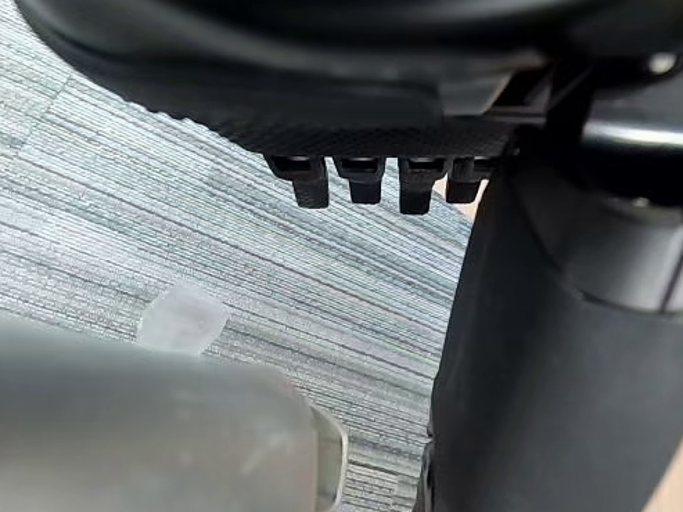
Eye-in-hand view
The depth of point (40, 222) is 43 cm.
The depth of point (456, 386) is 6 cm.
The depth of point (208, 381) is 8 cm.
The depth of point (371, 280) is 53 cm.
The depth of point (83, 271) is 43 cm.
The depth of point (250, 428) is 7 cm.
